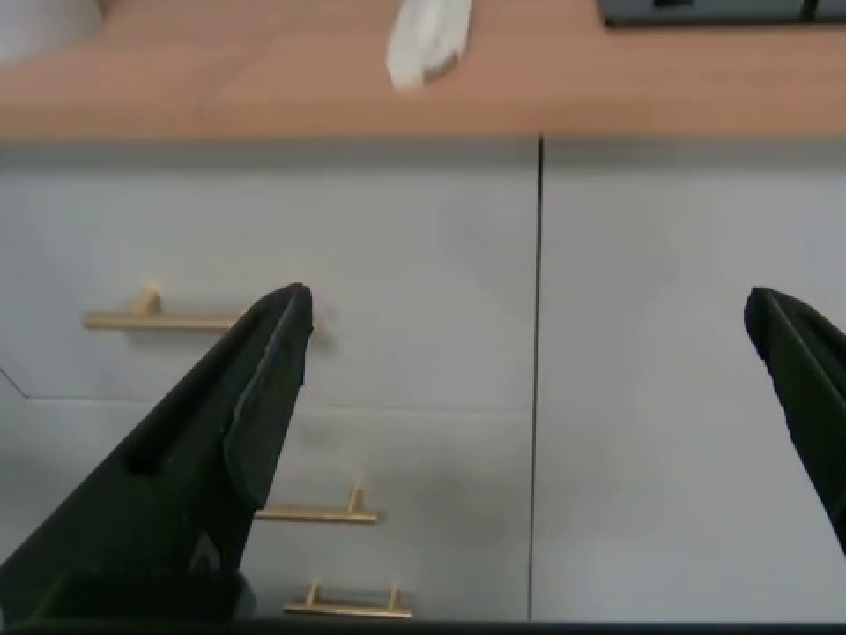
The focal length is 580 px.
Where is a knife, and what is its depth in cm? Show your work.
Position in the image: (429, 41)
Endpoints: (386, 45), (466, 45)
Apparent size = 466 - 386 = 80 px
True size ≈ 3.9 cm
Depth = focal length * true size / apparent size = 580 * 3.9 / 80 = 28.3 cm
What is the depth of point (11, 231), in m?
0.368
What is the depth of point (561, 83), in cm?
28.8
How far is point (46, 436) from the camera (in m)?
0.557
